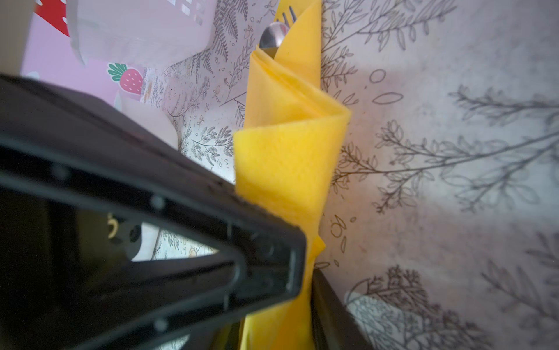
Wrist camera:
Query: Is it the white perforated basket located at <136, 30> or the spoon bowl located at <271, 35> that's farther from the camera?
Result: The white perforated basket is the more distant one.
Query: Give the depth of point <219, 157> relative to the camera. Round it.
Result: Maybe 18cm.
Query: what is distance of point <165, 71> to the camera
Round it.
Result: I'd estimate 36cm.
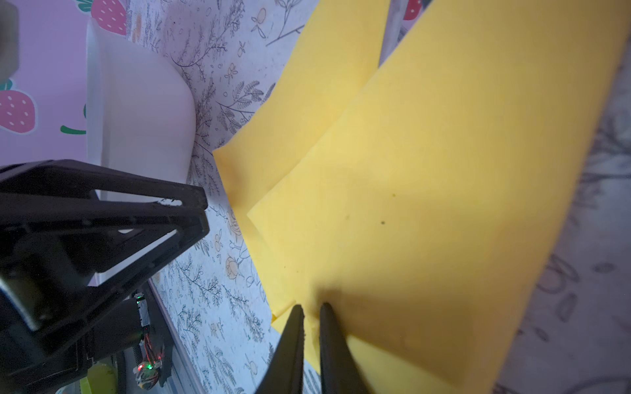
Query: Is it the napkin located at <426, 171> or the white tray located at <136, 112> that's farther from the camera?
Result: The white tray is the more distant one.
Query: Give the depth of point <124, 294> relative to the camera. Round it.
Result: Maybe 11cm.
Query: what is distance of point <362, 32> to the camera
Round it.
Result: I'd estimate 9cm.
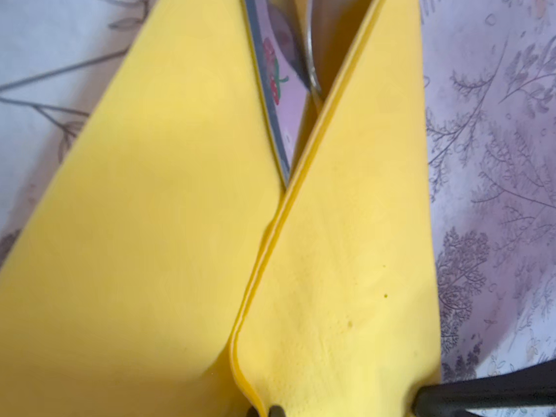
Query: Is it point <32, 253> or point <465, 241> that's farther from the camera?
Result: Point <465, 241> is the more distant one.
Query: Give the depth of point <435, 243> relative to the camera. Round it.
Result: Maybe 15cm.
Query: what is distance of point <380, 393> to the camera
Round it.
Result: I'd estimate 12cm.
